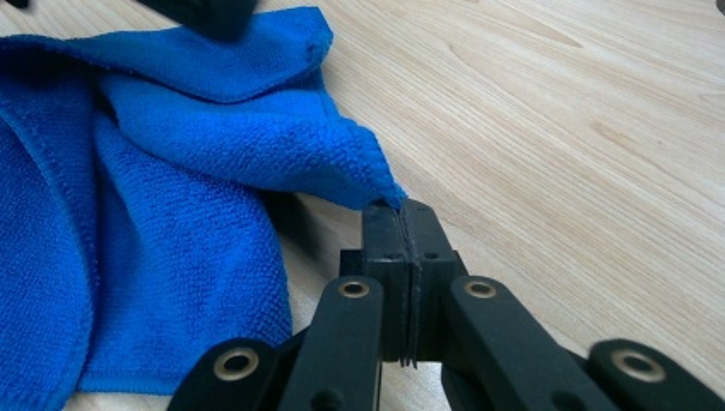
<question>Is the spot at pixel (89, 377) less than 200 mm out from the lens?</question>
<answer>Yes.</answer>
<question>Depth to the spot at pixel (271, 107), please. [millimetres] Roughly is fine. Reply in plain English.</question>
<answer>The distance from the camera to the spot at pixel (271, 107) is 169 mm.</answer>
<question>What's the front-to-back distance from the spot at pixel (356, 178) to the spot at pixel (459, 221), relative to the camera (millimetres)? Roughly is fine. Reply in plain English.</question>
<answer>The front-to-back separation from the spot at pixel (356, 178) back to the spot at pixel (459, 221) is 50 mm.</answer>
<question>How far is the spot at pixel (484, 139) located from the spot at pixel (180, 295) (millimetres)? Roughly is fine. Reply in plain English.</question>
<answer>The real-world distance between the spot at pixel (484, 139) and the spot at pixel (180, 295) is approximately 146 mm.</answer>
<question>So how far away from us is the spot at pixel (180, 295) in this picture (millimetres)? Roughly is fine. Reply in plain English.</question>
<answer>Measured from the camera, the spot at pixel (180, 295) is 104 mm away.</answer>
